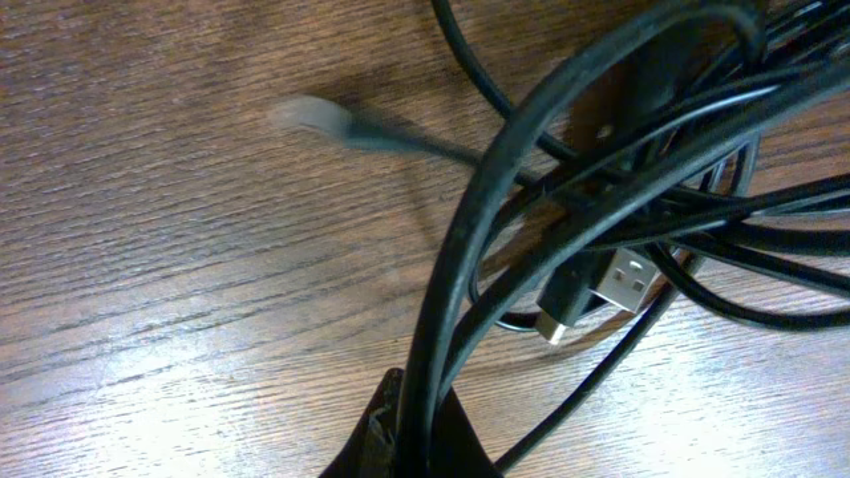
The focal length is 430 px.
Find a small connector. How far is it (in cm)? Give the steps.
Position in the image: (630, 272)
Opposite edges: (614, 303), (640, 257)
Apparent span = √((640 − 614)² + (303 − 257)²) = 53 px
Real span ≈ 1.4 cm
Depth = focal length × real span ÷ apparent span = 430 × 1.4 ÷ 53 = 11.4 cm
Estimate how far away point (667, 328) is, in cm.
13.5
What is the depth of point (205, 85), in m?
0.095
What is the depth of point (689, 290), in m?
0.115
